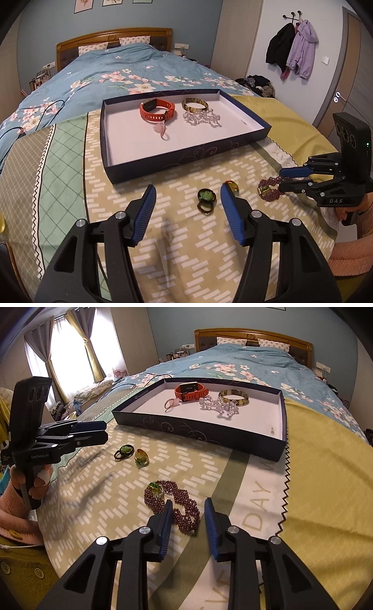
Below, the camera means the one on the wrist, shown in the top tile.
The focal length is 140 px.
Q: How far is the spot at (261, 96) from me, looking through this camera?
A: 55.0 inches
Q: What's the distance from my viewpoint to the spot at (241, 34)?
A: 59.9 inches
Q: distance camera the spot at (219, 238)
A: 5.0 inches
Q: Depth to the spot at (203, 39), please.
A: 77.2 inches
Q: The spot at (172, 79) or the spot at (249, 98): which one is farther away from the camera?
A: The spot at (172, 79)
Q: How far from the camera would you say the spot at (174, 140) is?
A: 8.9 inches
